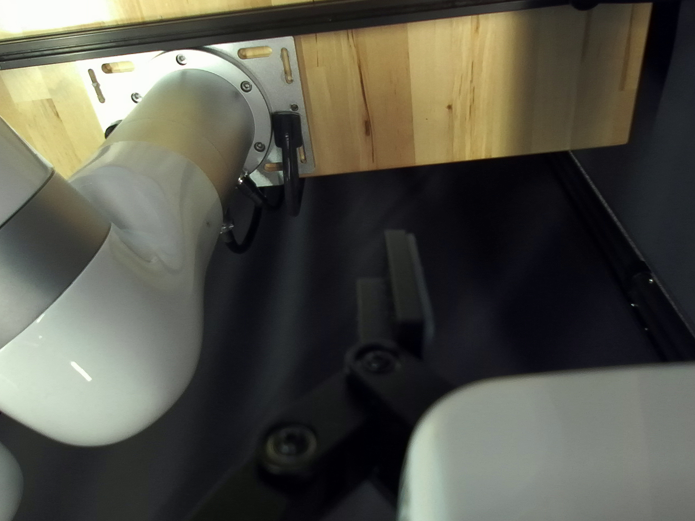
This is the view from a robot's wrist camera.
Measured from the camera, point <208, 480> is 0.558 metres away.
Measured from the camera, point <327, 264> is 0.778 metres away.
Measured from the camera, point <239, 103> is 0.444 metres away.
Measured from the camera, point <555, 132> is 0.505 metres away.
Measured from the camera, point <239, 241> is 0.586 metres away.
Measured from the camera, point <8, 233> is 0.225 metres away.
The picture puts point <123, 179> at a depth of 0.324 metres.
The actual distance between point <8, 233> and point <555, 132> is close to 0.441 metres.
